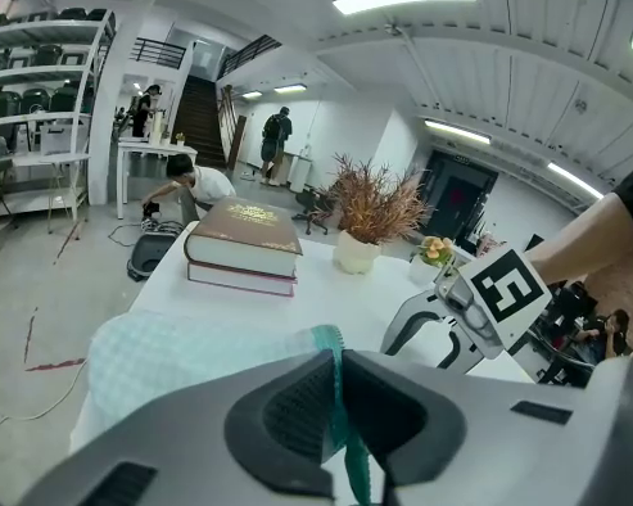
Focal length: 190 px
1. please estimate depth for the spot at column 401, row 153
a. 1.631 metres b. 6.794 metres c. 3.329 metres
c
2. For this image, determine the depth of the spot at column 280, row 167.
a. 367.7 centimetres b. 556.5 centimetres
a
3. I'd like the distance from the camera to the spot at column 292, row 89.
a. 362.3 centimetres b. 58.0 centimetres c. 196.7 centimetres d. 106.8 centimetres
a
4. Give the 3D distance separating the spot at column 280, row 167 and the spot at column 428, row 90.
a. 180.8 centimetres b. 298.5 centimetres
b
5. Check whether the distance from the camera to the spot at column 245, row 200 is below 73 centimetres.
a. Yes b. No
a
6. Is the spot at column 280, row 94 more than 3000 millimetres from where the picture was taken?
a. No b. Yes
b
